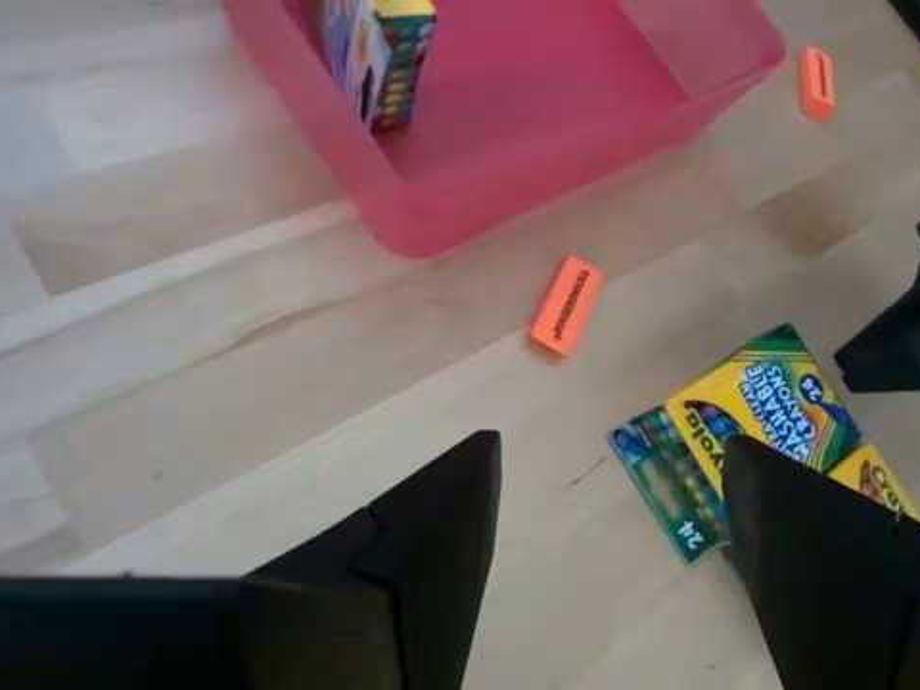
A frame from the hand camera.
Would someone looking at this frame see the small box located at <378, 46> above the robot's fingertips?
yes
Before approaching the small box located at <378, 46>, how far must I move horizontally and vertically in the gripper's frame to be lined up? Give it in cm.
8.2 left, 8.7 up
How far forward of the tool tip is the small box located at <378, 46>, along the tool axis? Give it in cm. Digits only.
18.4
